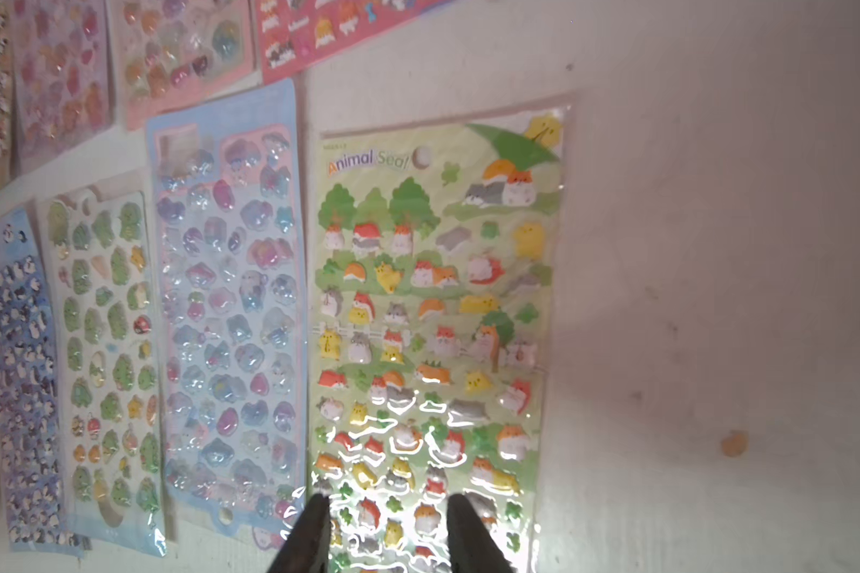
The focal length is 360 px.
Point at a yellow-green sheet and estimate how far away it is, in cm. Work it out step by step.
Position in the image: (435, 320)
Edges: (307, 367), (543, 371)
Size in the image = √((543 - 307)² + (371 - 367)²) = 236 px
Actual size ≈ 9.8 cm
Depth = focal length · actual size / size in the image = 360 · 9.8 / 236 = 14.9 cm
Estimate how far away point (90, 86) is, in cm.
21.6
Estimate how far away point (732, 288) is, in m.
0.107
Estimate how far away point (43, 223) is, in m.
0.241
